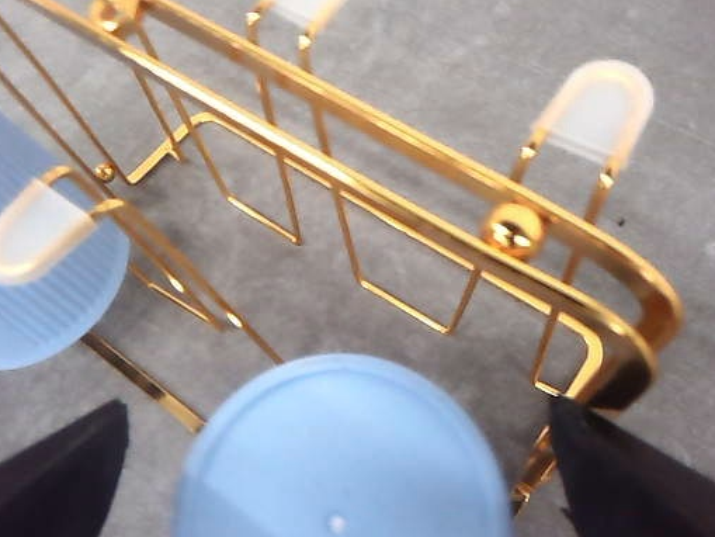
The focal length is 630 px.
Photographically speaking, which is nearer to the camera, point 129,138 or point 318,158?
point 318,158

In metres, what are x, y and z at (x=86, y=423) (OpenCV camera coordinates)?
(-0.047, 0.027, 0.110)

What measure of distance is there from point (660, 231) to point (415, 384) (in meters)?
0.21

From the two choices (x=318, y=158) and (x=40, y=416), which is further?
(x=40, y=416)

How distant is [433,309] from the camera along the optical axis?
0.893 feet

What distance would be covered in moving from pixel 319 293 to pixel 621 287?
0.13m

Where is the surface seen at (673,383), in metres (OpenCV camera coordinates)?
(0.123, 0.044, 0.252)

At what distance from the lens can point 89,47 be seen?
359 mm

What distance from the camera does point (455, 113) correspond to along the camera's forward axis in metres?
0.32

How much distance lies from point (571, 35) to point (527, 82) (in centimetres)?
3.8

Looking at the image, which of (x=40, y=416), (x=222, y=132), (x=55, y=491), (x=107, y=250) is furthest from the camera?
(x=222, y=132)

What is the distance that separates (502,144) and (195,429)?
7.50 inches

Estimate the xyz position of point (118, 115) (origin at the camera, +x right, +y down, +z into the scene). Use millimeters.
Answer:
(-127, -81, 335)

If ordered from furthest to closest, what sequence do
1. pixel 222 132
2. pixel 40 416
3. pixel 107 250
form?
pixel 222 132, pixel 40 416, pixel 107 250

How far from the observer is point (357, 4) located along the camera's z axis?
352 millimetres

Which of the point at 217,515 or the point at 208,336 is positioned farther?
the point at 208,336

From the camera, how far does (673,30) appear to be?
1.071ft

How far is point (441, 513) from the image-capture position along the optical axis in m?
0.10

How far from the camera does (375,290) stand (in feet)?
0.91

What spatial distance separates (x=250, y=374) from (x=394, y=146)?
176 mm

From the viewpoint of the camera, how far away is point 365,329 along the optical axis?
0.27 metres

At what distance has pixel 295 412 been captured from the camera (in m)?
0.11

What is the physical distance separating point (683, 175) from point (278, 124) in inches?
7.51
